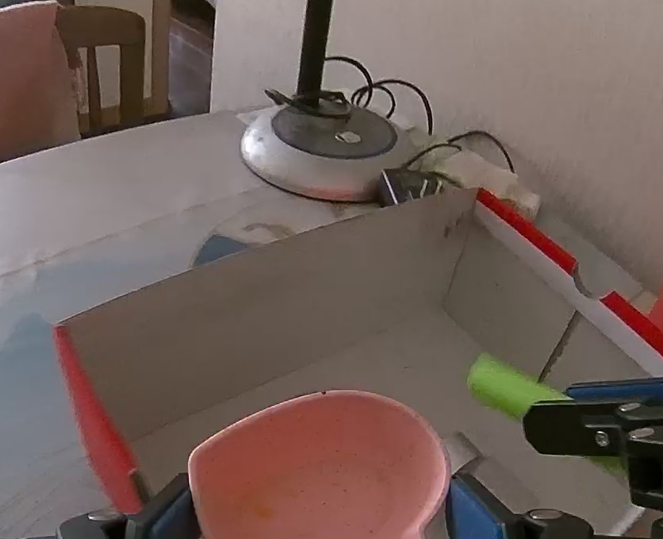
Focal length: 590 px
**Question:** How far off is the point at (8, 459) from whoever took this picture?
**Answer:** It's 0.297 m away.

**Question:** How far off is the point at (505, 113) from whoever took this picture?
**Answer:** It's 0.665 m away.

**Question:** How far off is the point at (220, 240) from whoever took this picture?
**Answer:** It's 0.477 m away.

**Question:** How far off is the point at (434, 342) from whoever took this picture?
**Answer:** It's 0.415 m away.

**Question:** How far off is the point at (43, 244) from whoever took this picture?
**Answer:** It's 0.446 m away.

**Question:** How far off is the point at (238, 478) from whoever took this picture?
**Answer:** It's 0.131 m away.

